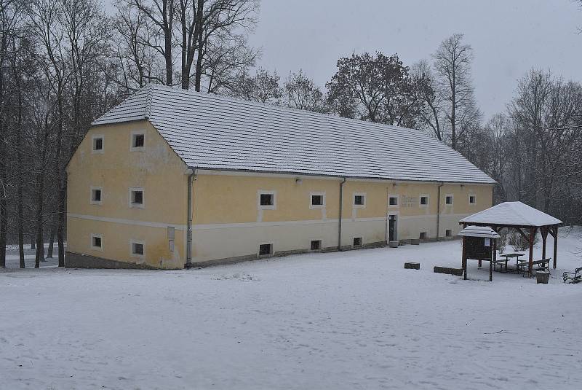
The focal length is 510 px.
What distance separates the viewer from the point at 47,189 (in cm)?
3250

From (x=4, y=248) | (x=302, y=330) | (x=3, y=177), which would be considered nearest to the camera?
(x=302, y=330)

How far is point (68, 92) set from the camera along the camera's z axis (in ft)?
102

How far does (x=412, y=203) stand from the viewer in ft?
99.3

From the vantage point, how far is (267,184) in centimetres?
2247

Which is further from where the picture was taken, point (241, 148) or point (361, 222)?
point (361, 222)

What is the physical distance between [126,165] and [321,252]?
980 cm

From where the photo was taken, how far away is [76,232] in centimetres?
2498

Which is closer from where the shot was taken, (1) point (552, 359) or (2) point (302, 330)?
(1) point (552, 359)

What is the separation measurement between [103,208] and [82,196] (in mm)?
2127

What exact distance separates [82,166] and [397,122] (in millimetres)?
29109

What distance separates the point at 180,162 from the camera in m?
19.8

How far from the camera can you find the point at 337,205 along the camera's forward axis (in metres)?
25.6

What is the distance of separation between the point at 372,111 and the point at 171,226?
97.3ft

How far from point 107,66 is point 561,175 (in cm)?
2764

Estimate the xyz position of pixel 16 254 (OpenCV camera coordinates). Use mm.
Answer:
(-21295, 4626, 39906)

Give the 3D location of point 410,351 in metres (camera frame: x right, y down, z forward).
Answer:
(2.12, 2.76, 9.12)

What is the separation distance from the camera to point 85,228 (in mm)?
24453

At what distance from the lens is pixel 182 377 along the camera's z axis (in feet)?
25.0

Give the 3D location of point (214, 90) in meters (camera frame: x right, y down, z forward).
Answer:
(-5.07, -6.94, 34.34)

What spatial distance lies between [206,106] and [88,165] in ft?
20.8

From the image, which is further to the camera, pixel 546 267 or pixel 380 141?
pixel 380 141

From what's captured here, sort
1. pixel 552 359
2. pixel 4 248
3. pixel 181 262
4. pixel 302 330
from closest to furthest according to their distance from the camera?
1. pixel 552 359
2. pixel 302 330
3. pixel 181 262
4. pixel 4 248
